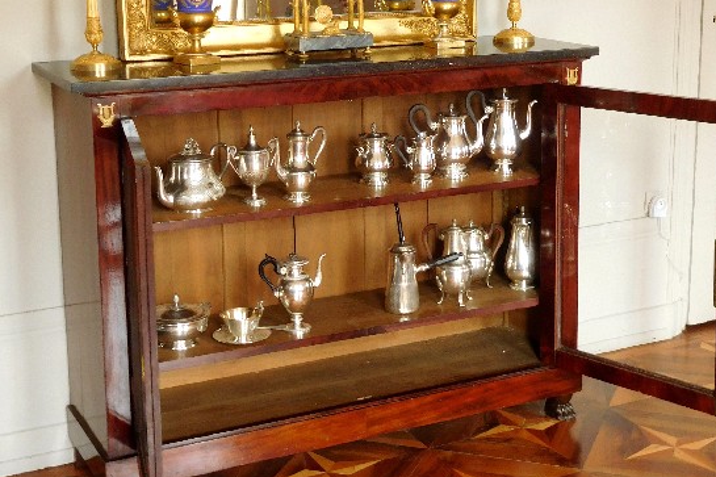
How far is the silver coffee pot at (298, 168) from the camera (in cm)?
308.8
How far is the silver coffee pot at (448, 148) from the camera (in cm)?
331.1
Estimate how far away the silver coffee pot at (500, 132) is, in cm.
335.0
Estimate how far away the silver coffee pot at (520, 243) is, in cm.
345.1
